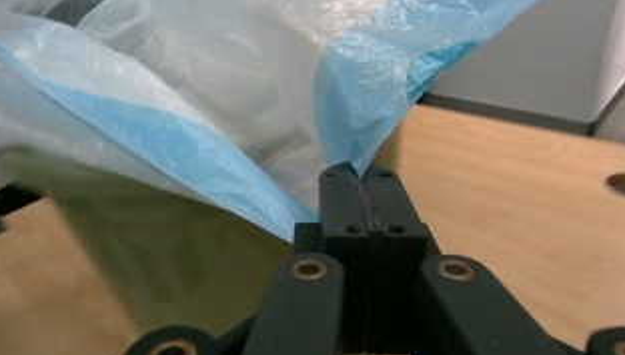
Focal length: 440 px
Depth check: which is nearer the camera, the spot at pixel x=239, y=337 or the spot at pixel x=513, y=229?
The spot at pixel x=239, y=337.
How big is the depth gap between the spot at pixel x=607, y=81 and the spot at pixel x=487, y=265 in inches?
51.5 in.
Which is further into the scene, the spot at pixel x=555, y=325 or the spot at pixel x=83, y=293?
The spot at pixel x=83, y=293.
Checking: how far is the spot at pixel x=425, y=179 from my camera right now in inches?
18.7 in.
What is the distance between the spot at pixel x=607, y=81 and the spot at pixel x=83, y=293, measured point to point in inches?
75.5 in.
